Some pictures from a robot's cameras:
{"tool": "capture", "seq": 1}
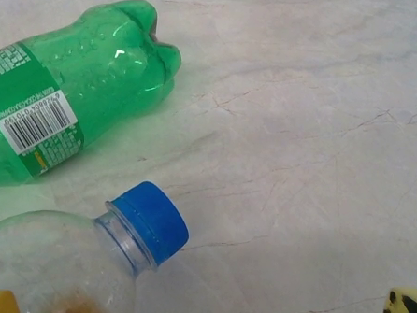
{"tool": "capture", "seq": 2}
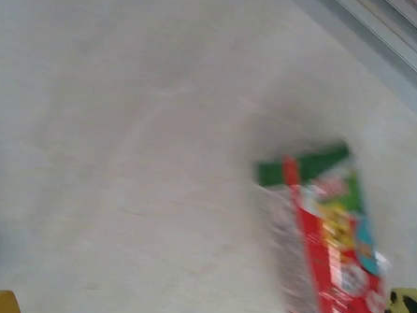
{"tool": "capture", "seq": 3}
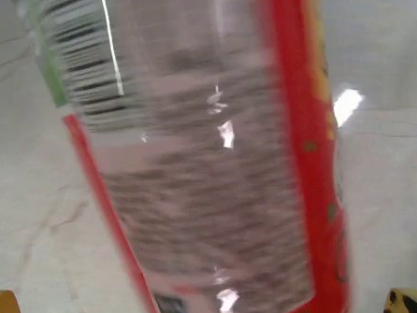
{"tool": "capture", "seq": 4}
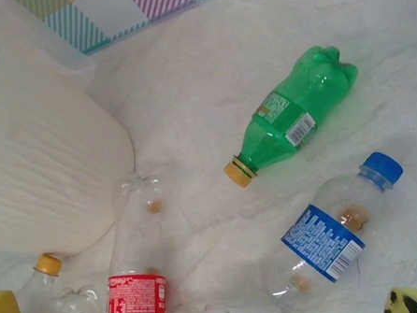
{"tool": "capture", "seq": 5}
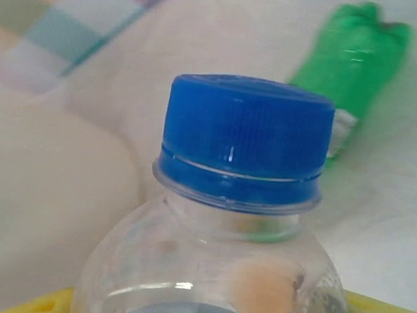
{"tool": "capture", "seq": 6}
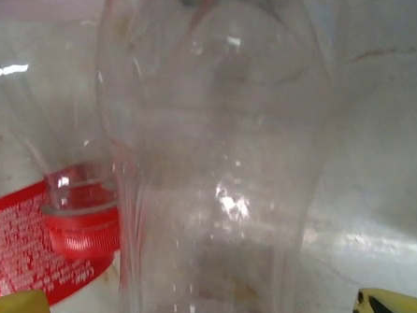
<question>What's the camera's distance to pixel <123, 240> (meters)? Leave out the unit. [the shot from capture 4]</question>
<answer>0.454</answer>
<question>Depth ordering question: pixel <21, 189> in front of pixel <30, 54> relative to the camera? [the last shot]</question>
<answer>No.</answer>
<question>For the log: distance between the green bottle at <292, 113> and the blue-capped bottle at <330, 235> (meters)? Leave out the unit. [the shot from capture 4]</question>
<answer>0.121</answer>
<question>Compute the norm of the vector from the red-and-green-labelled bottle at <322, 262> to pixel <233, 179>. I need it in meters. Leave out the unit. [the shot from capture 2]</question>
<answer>0.090</answer>
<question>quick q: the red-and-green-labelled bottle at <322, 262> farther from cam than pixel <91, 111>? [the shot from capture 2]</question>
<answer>No.</answer>
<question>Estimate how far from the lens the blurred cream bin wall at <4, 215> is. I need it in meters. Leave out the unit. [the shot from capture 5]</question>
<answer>0.284</answer>
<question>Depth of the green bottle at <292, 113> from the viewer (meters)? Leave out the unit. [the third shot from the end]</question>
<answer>0.354</answer>
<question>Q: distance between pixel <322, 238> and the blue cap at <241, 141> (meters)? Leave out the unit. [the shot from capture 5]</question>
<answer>0.231</answer>
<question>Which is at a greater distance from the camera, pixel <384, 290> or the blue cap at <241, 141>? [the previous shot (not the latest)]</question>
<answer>pixel <384, 290></answer>
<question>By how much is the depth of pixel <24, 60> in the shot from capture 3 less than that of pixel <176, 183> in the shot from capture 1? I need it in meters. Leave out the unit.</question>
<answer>0.073</answer>
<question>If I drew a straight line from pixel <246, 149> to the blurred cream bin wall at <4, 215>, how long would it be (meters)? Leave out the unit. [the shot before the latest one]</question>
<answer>0.277</answer>
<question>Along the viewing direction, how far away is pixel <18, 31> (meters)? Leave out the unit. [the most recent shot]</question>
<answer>0.097</answer>
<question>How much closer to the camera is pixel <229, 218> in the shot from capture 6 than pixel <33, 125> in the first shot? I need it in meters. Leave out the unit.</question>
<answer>0.024</answer>
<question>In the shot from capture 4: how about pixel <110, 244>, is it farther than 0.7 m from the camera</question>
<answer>No.</answer>
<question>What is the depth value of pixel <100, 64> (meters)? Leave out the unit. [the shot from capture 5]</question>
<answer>0.538</answer>
